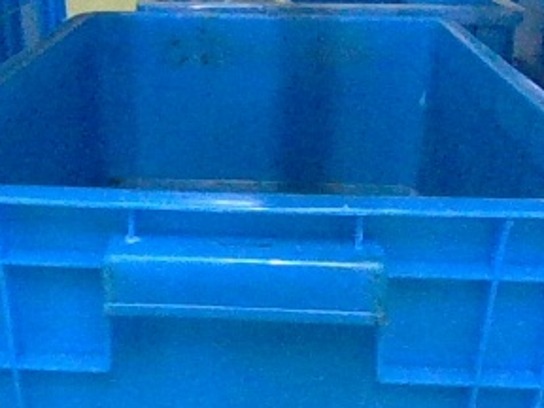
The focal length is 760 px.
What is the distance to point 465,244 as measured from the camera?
279 millimetres

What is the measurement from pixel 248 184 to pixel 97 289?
419 millimetres

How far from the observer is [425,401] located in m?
0.31

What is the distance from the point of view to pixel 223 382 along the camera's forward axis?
0.31 metres

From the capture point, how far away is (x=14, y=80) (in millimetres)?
454

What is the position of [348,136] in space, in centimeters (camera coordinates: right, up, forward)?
(6.8, 6.0, 68.8)

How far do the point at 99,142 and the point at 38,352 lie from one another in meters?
0.39

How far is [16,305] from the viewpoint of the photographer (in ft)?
0.96

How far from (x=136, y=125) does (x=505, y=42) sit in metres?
0.35

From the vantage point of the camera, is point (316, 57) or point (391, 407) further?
point (316, 57)

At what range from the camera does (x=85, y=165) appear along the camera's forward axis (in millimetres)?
626

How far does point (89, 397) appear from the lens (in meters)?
0.31

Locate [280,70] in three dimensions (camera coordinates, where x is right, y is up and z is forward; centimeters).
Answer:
(0.7, 11.8, 67.2)

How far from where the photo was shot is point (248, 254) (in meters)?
0.27

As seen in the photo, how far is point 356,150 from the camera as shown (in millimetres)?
691

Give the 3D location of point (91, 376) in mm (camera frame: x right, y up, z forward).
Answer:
(-74, -71, 306)

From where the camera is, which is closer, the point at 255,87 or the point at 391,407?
the point at 391,407

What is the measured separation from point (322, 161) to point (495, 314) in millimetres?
413

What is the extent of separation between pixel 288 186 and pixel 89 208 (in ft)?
1.44

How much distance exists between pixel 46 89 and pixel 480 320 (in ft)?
1.15
